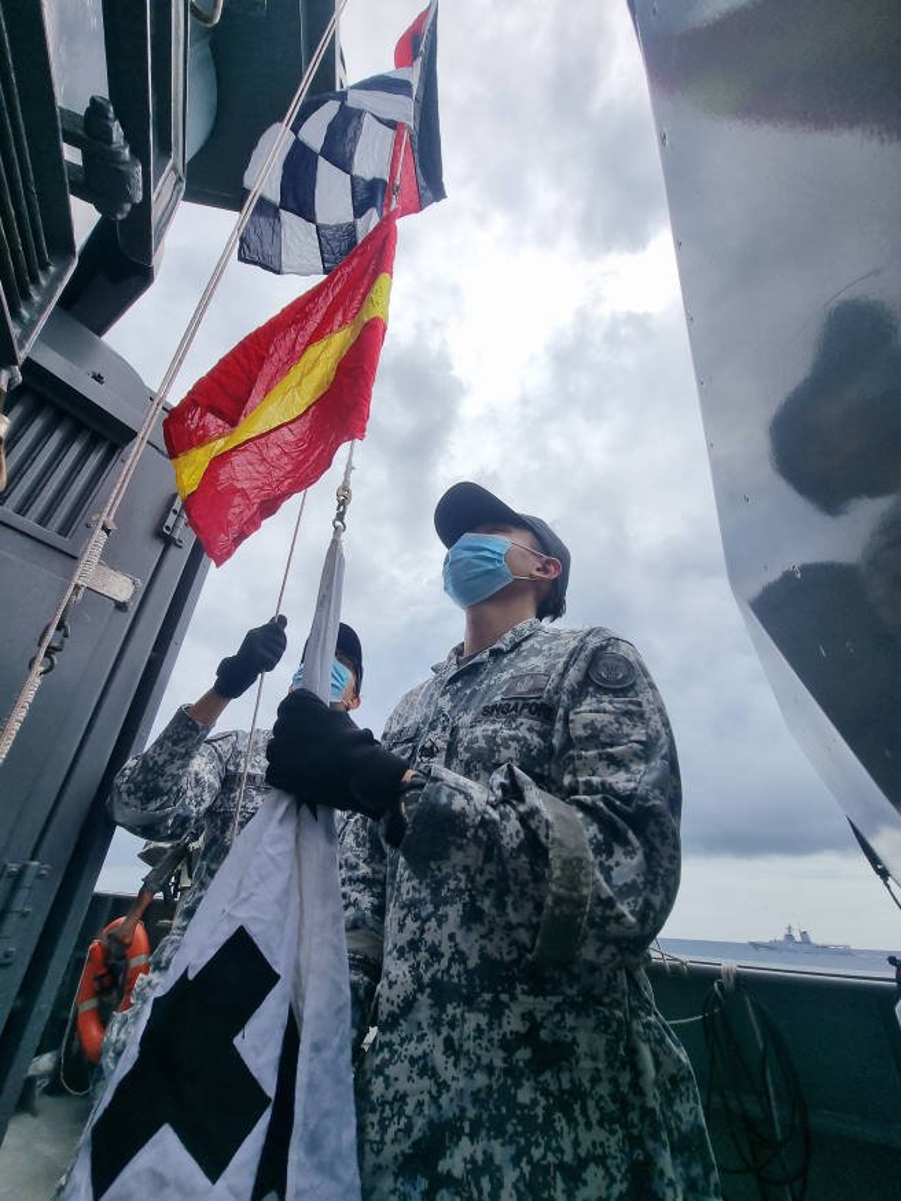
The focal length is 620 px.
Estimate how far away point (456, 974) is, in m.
0.68
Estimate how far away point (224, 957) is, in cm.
63.8
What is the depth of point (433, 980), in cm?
68.3
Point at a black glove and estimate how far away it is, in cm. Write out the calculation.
Pixel: (330, 759)
Edges: (275, 723), (394, 800)
Size in the image = √((394 − 275)² + (800 − 723)²) = 142 px
Actual size ≈ 16.3 cm
Depth = focal length × actual size ÷ size in the image = 620 × 16.3 ÷ 142 = 71.2 cm
